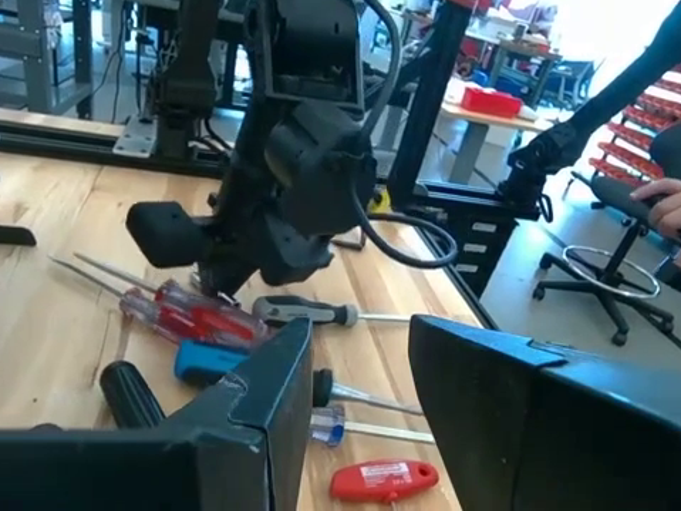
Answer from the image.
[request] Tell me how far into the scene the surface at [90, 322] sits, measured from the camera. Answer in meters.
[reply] Around 0.386 m
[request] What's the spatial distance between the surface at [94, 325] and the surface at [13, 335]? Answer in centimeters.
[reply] Around 5.9 cm
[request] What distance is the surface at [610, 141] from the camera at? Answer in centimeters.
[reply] Around 359.2 cm
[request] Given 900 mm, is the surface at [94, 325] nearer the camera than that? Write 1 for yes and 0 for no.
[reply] 1
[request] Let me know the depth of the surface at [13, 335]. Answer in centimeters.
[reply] Around 35.4 cm
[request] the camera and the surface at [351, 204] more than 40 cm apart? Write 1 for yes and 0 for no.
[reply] 0
